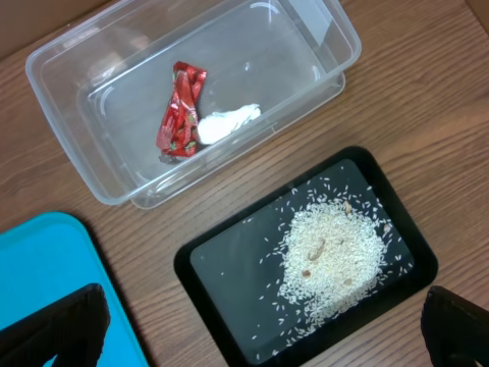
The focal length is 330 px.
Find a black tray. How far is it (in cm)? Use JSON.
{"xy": [226, 270], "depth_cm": 42.2}
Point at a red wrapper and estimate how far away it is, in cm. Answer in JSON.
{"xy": [178, 130], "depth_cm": 40.1}
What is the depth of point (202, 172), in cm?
43.3
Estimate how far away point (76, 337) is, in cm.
8.1
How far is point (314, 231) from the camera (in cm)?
42.4
